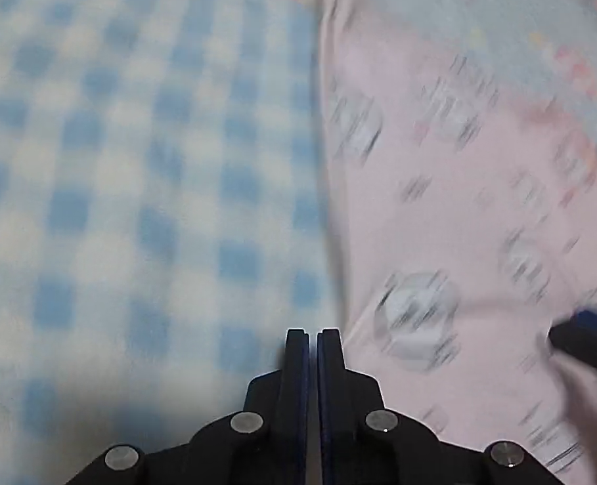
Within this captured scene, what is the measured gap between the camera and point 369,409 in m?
0.082

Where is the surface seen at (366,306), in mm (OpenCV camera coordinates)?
(21, 21, 127)

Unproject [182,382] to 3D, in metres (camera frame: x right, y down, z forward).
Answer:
(-0.037, 0.045, 0.121)

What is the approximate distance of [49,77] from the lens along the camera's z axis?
153 millimetres

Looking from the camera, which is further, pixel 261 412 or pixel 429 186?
pixel 429 186

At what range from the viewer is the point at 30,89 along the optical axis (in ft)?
0.470

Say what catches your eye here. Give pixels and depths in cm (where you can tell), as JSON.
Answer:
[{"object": "pink garment", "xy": [456, 170], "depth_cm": 17.1}, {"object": "bed cover", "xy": [108, 144]}]

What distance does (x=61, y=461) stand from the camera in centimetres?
8.9

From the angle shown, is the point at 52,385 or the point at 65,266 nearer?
the point at 52,385

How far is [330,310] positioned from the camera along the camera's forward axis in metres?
0.128

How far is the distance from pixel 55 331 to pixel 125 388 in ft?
0.093

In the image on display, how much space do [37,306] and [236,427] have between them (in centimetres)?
7.9

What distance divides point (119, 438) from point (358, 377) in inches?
2.86

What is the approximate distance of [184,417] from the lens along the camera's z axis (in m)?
0.115

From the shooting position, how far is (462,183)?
16.8cm

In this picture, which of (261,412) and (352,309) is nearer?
(261,412)

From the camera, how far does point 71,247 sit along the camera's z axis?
12.6cm
